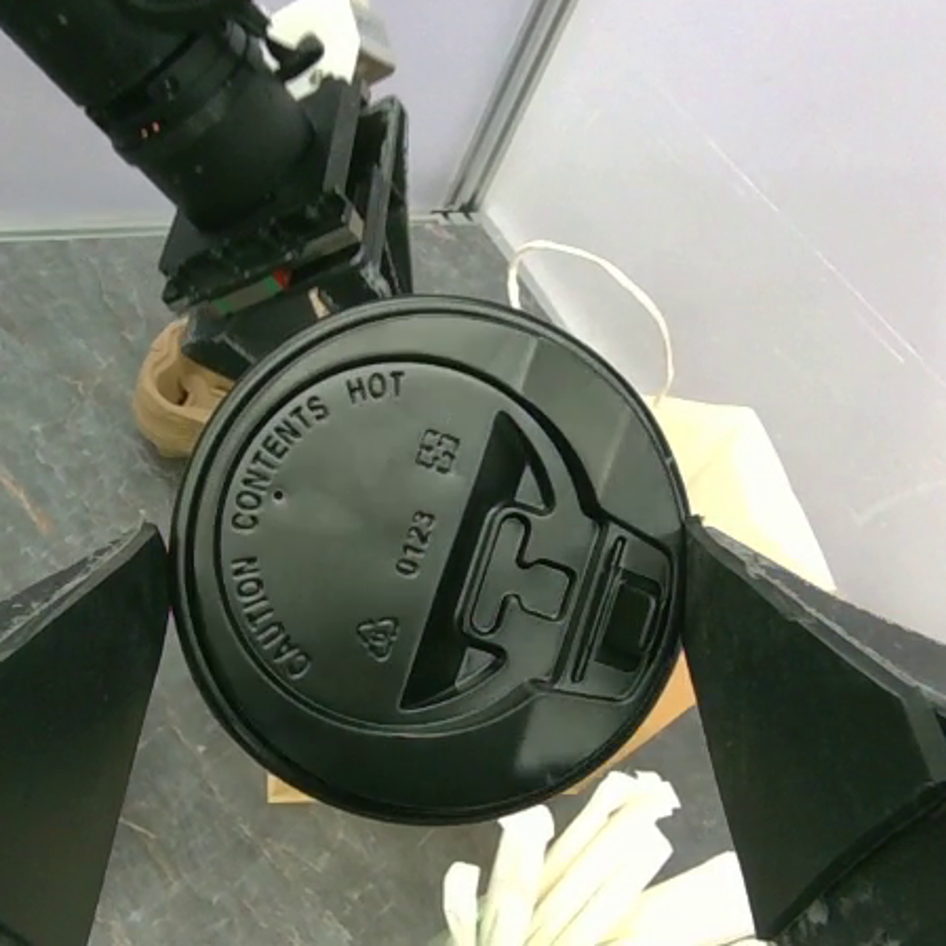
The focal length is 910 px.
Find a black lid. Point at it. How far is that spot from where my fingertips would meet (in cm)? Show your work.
Where the fingertips would meet: at (419, 546), depth ~ 15.0 cm
Black lid: at (430, 513), depth ~ 14.2 cm
Forward = object depth - fingertip depth = 14.2 - 15.0 = -0.8 cm
Right of the fingertips ~ 0.2 cm
Down from the fingertips ~ -0.6 cm
Total distance = sqrt(forward**2 + right**2 + down**2) = sqrt((-0.8)**2 + 0.2**2 + (-0.6)**2) = 1.0 cm
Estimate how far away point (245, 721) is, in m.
0.140
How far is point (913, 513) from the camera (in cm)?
69.9
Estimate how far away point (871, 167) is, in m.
0.689
